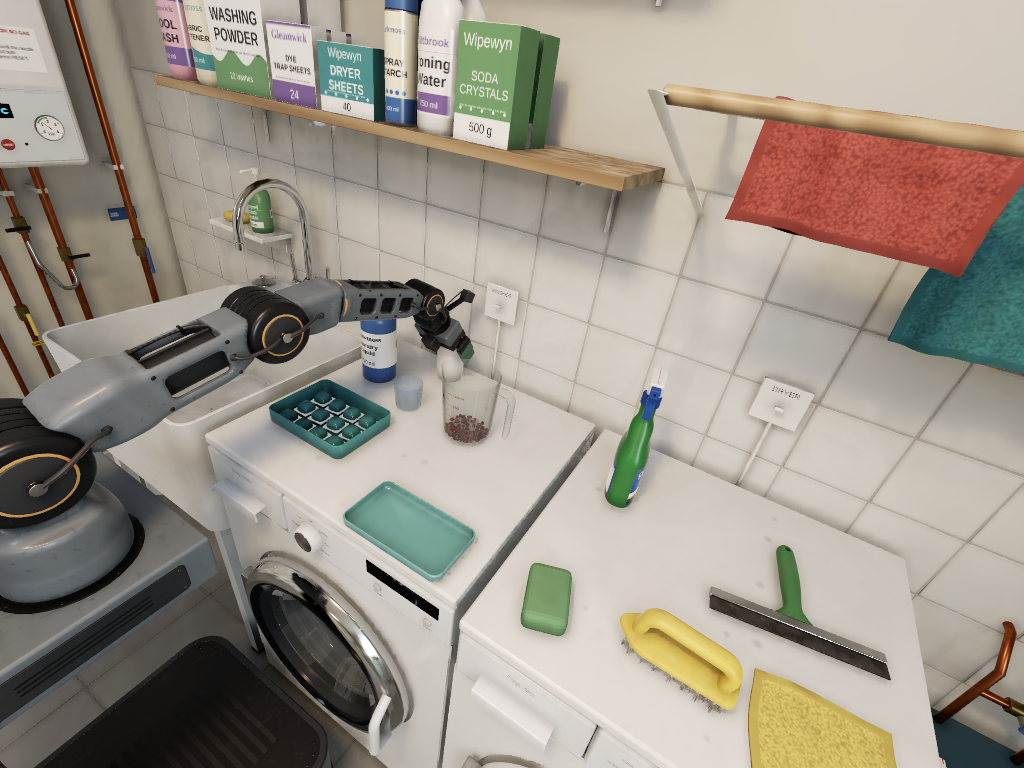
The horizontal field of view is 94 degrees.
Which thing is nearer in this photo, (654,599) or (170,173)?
(654,599)

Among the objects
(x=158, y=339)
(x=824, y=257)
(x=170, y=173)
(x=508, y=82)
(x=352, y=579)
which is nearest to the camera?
(x=158, y=339)

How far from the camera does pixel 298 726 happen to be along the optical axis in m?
1.039

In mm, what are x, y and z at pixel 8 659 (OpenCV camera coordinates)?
(-545, 298, 514)

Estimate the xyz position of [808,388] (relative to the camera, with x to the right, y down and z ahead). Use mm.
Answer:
(539, 8, 864)

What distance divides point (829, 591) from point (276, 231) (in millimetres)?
1578

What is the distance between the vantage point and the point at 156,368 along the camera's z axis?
58.2 centimetres

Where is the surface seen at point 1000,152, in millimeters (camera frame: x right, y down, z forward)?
(348, -165, 338)

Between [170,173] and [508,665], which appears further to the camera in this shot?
[170,173]

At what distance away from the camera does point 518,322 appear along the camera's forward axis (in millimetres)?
1132

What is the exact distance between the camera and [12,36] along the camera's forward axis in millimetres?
1072

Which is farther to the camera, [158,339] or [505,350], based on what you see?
[505,350]

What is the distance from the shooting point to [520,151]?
2.500 ft

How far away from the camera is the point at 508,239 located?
105.4cm

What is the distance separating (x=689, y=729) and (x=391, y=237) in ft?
3.796

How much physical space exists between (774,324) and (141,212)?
2.001 meters

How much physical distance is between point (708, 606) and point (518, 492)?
359 millimetres

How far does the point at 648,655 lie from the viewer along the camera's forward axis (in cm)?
62.2

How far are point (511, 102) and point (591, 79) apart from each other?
221mm

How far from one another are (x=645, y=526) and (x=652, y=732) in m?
0.333

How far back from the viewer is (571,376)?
3.664 ft

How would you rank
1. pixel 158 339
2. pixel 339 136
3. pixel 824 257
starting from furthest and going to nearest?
pixel 339 136 → pixel 824 257 → pixel 158 339

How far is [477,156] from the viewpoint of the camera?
2.523ft
